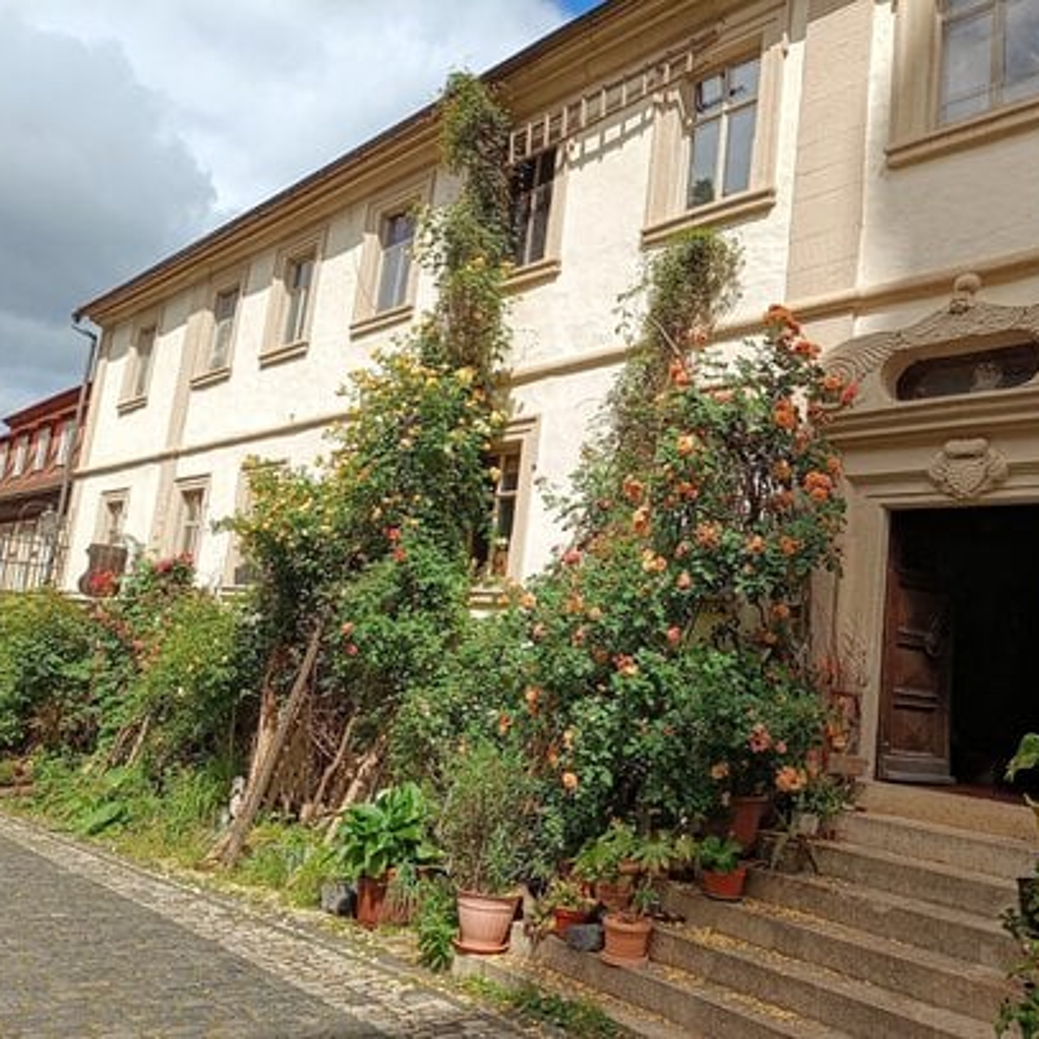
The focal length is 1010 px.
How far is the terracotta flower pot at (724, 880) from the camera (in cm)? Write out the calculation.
Endpoints: (701, 882), (746, 882)
Actual size: about 26.6 cm
Apparent size = 746 - 701 = 45 px
Distance = focal length * actual size / apparent size = 1010 * 26.6 / 45 = 597.0 cm
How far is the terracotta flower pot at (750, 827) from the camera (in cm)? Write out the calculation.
Endpoints: (749, 795), (745, 852)
Actual size: about 34.7 cm
Apparent size = sqrt((749 - 745)^2 + (852 - 795)^2) = 57 px
Distance = focal length * actual size / apparent size = 1010 * 34.7 / 57 = 614.9 cm
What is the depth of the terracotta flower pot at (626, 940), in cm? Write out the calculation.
Endpoints: (626, 915), (626, 967)
Actual size: about 29.1 cm
Apparent size = 967 - 915 = 52 px
Distance = focal length * actual size / apparent size = 1010 * 29.1 / 52 = 565.2 cm
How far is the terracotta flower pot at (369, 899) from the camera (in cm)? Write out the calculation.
Endpoints: (373, 876), (366, 929)
Actual size: about 37.0 cm
Apparent size = sqrt((373 - 366)^2 + (929 - 876)^2) = 53 px
Distance = focal length * actual size / apparent size = 1010 * 37.0 / 53 = 705.1 cm
